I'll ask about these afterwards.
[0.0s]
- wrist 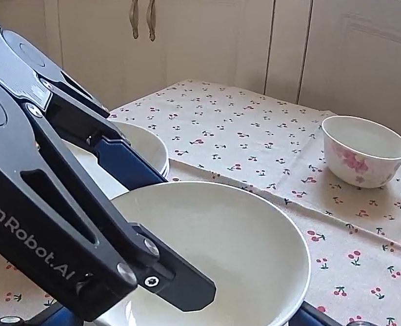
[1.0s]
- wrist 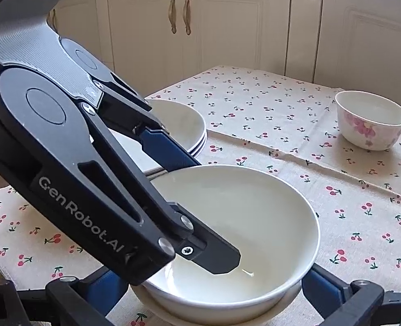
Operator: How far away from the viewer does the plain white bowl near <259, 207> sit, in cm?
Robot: 18.0 centimetres
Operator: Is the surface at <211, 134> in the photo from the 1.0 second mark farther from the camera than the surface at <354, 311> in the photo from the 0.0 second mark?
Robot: Yes
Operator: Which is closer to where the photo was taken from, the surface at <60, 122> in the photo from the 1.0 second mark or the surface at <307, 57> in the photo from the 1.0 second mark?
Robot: The surface at <60, 122> in the photo from the 1.0 second mark
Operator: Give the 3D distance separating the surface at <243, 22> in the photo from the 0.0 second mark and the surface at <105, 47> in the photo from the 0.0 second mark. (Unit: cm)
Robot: 47.1 centimetres
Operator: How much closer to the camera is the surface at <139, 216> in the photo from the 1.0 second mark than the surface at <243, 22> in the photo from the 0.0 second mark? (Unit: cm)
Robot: 74.6 centimetres
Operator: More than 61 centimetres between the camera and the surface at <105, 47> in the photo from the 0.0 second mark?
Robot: Yes
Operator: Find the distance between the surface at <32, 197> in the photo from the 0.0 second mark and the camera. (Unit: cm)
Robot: 7.9 centimetres
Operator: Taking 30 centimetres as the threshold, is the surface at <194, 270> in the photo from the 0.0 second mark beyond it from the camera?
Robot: No
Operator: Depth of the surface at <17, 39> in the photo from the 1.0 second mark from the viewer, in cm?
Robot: 10.3 centimetres
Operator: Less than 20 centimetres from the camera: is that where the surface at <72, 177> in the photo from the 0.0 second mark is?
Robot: Yes
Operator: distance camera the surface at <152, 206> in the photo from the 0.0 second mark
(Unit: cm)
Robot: 18.2 centimetres
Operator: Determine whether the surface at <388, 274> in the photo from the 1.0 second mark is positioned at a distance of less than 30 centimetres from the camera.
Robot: Yes
